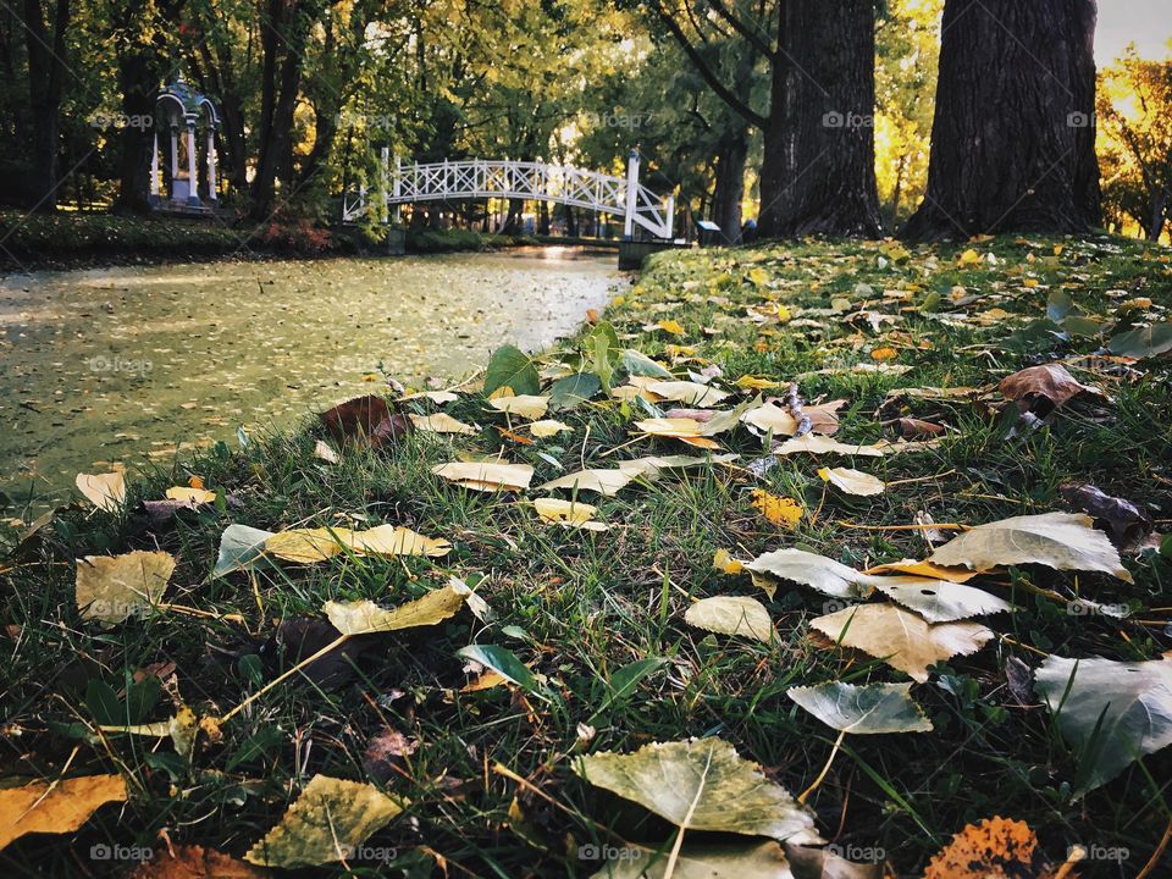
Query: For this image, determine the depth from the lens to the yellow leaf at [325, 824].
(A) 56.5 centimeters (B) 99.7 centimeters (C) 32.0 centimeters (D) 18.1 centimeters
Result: (C) 32.0 centimeters
